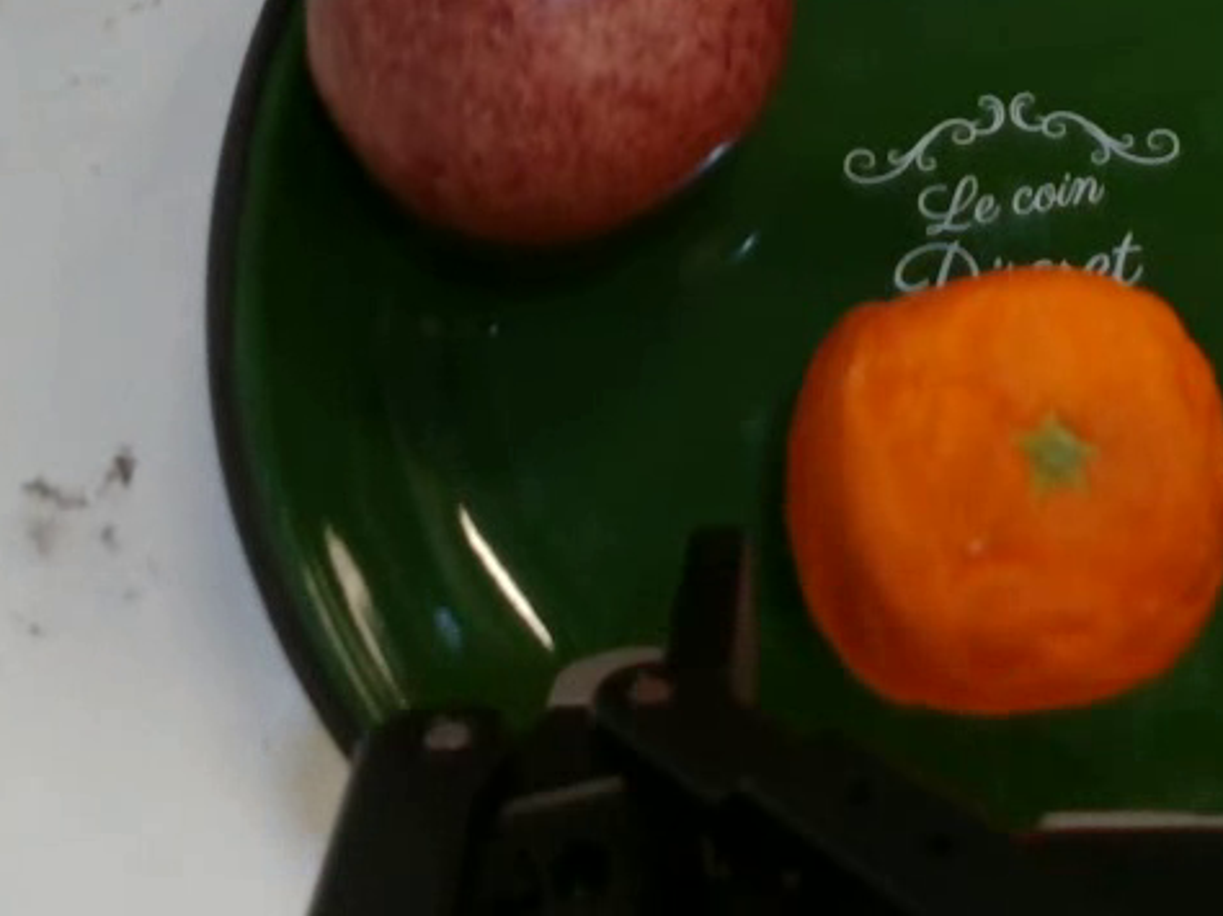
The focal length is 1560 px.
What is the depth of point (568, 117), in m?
0.20
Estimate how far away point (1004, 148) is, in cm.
25.3
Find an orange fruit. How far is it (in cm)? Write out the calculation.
Pixel: (1012, 463)
Endpoints: (1008, 272), (1008, 713)
Span in pixels = 713 - 272 = 441 px
Physical span ≈ 5.6 cm
Depth = focal length · physical span / span in pixels = 1560 · 5.6 / 441 = 19.8 cm
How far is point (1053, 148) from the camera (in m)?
0.25
